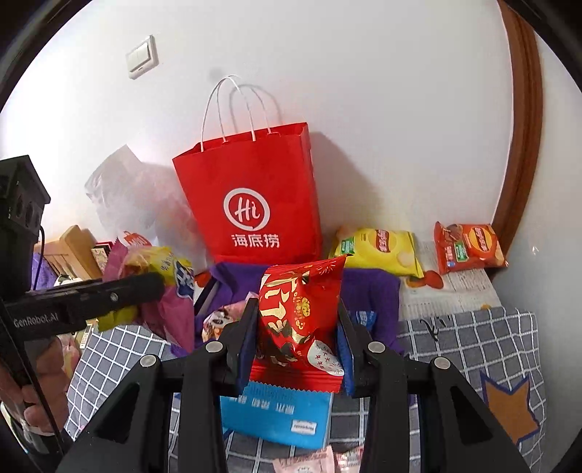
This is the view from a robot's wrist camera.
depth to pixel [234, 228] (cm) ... 40.1
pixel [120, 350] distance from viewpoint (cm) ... 31.9
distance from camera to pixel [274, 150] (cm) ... 29.2
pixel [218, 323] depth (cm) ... 29.8
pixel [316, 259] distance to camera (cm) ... 41.8
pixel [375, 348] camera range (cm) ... 7.6
